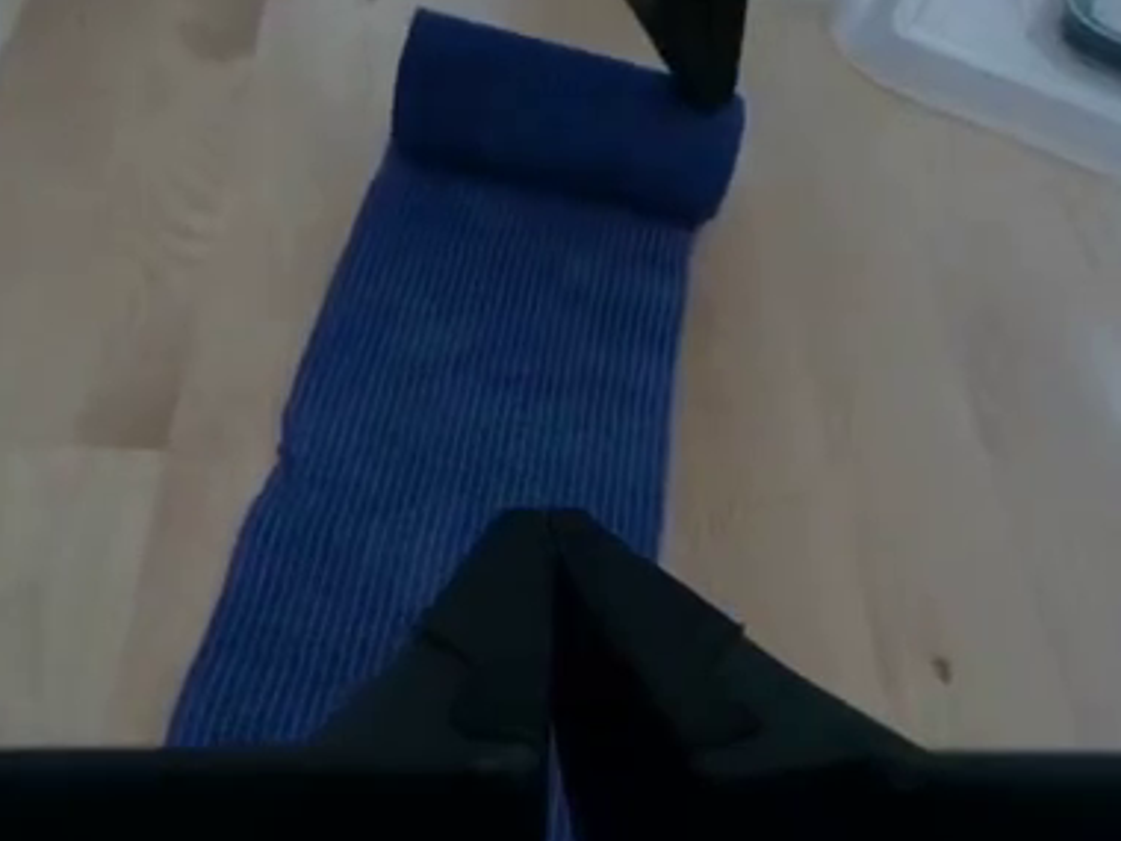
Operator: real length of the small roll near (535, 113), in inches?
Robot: 4 in
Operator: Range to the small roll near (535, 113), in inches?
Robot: 11 in
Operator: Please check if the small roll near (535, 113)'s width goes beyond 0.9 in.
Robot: yes
